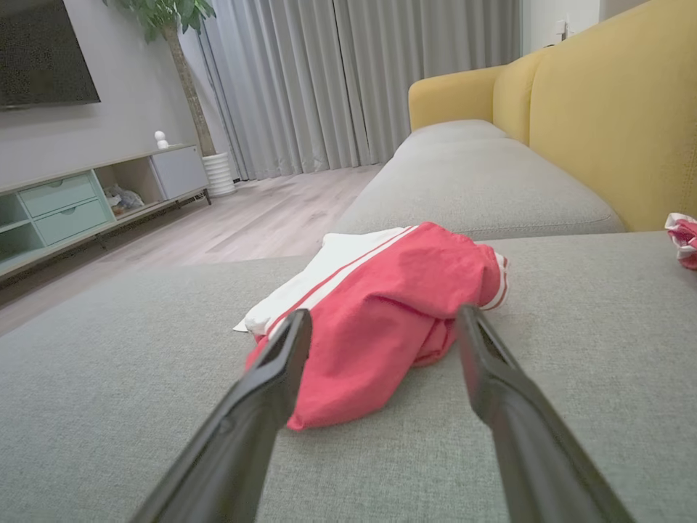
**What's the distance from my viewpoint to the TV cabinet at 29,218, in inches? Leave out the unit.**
73.9

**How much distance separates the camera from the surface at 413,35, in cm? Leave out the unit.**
330.1

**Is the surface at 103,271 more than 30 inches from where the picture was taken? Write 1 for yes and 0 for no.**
1

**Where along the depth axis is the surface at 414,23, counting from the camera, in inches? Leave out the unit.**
128.6

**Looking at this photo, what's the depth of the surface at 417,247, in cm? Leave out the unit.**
26.6

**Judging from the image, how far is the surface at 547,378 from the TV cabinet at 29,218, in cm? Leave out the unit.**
239.8

